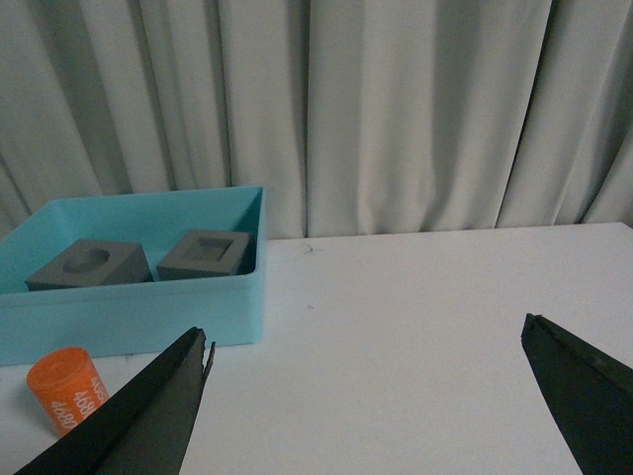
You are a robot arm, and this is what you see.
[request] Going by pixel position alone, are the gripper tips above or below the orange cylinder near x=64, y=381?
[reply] above
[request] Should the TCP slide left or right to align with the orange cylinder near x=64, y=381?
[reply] left
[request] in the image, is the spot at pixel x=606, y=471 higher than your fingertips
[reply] no
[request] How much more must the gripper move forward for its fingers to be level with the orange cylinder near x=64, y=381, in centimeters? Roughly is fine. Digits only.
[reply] 14
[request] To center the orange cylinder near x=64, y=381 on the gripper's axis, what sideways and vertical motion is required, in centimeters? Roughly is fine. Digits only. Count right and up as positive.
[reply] -21, -18
